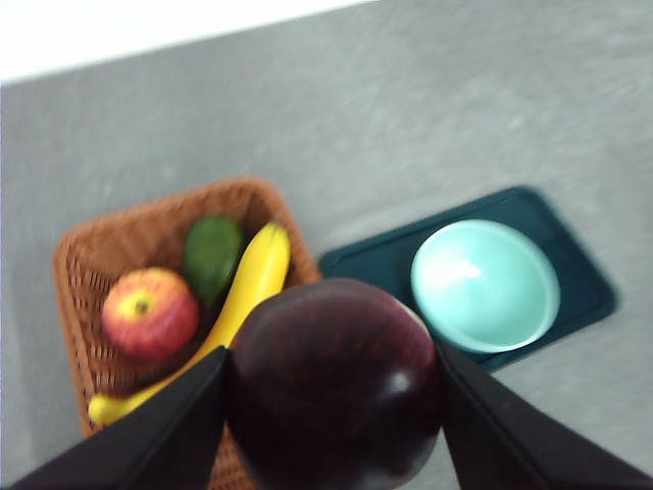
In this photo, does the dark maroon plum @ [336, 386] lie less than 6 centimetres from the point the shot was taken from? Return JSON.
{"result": false}
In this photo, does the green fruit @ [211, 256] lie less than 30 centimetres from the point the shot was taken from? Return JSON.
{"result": false}
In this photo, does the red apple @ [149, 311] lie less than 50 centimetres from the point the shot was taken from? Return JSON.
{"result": true}
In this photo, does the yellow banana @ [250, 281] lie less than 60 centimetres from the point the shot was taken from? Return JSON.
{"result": true}
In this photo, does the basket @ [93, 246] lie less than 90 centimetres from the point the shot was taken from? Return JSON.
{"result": true}
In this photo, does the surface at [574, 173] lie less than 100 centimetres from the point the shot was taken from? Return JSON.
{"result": true}
